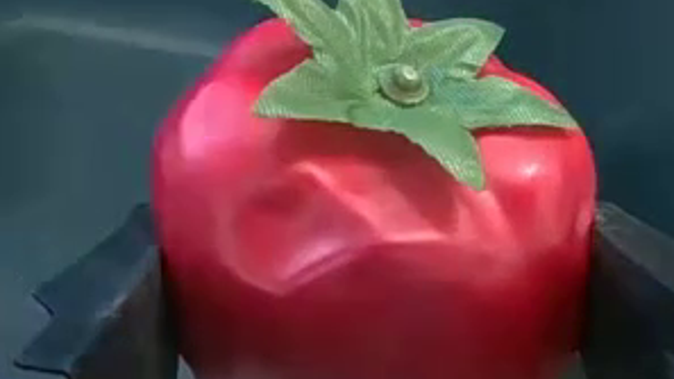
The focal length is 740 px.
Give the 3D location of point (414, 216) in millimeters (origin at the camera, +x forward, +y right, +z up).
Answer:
(83, 9, -3)

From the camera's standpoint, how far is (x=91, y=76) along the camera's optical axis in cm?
19.2

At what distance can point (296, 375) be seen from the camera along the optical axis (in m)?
0.090

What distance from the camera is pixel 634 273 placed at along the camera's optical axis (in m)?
0.088

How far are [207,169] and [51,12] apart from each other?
0.117m

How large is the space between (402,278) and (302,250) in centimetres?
1.1

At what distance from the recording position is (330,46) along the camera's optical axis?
91 millimetres

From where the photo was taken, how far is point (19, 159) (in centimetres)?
18.8

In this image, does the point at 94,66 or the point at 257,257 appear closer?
the point at 257,257

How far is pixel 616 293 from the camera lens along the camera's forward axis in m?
0.092

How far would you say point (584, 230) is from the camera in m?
0.094

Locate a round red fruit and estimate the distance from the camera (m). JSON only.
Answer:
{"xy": [368, 257], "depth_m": 0.082}

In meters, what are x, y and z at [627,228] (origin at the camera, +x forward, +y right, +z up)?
(0.097, 0.038, -0.005)

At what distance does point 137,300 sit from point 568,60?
142 mm

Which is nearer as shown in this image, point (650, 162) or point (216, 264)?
point (216, 264)

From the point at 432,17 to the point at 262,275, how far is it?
11.0cm

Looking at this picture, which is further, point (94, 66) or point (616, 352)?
point (94, 66)

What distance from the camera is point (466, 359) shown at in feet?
0.288
